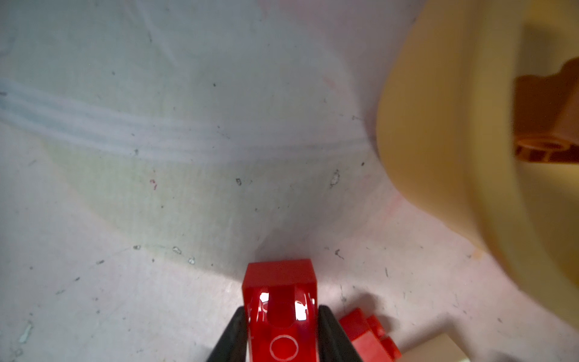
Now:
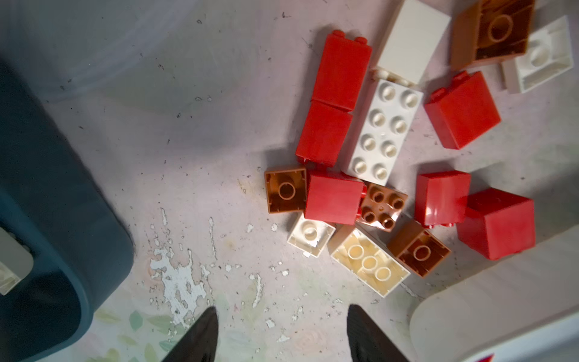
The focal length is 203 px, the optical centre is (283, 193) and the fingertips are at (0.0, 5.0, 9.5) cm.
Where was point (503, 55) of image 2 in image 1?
out of view
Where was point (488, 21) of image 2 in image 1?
out of view
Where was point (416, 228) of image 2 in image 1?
out of view
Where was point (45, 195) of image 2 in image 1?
out of view
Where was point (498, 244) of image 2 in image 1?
out of view
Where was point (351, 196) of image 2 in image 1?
out of view
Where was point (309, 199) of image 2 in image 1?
out of view
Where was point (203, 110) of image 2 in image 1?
[173, 265]
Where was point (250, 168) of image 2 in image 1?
[189, 360]
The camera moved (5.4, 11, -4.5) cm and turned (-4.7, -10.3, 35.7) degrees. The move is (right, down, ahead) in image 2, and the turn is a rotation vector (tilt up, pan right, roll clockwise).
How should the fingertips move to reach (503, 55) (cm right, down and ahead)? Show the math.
Same point in image 1: out of view, so can't triangulate
Depth by eye ≈ 13.0 cm
Right of the camera ≈ 14.1 cm
Down from the camera ≈ -8.3 cm
From the fingertips = (right, down, depth) − fingertips = (14.1, -8.3, 13.0) − (0.0, 5.0, 9.5) = (14.1, -13.3, 3.5) cm
Would closing now pinch that exact spot? no
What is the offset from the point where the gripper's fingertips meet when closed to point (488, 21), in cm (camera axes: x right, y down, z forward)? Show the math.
Same point in image 1: out of view, so can't triangulate
Depth by eye ≈ 13.0 cm
Right of the camera ≈ 13.2 cm
Down from the camera ≈ -10.3 cm
From the fingertips = (right, down, depth) − fingertips = (13.2, -10.3, 13.0) − (0.0, 5.0, 9.5) = (13.2, -15.3, 3.5) cm
Would closing now pinch that exact spot? no
